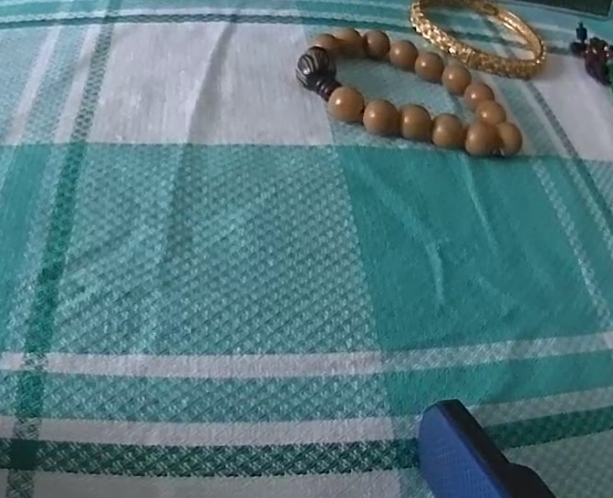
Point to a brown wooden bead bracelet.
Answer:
(413, 90)

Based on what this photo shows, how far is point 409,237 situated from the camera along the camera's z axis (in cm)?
15.6

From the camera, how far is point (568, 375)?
0.447 ft

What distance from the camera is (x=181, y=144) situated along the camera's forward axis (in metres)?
0.164

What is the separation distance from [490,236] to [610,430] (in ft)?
0.216

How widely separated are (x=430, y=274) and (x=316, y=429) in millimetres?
54

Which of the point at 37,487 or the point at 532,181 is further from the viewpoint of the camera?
the point at 532,181

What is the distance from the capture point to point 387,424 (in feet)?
0.394

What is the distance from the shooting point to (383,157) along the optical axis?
6.89 inches

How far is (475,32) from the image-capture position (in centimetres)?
24.5

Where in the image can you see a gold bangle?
(477,36)

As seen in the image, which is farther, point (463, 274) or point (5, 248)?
point (463, 274)

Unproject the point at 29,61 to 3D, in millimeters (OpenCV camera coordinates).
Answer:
(-99, -71, 182)

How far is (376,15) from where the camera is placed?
0.238 metres

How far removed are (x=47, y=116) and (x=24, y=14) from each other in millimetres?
79

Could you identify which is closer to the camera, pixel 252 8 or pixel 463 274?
pixel 463 274

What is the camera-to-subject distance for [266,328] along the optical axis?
5.10 inches

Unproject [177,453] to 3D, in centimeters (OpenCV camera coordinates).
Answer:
(-2.5, 4.2, 10.7)

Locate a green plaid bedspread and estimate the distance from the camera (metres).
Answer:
(94, 236), 0.137 metres

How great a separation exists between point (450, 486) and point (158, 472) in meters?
0.058
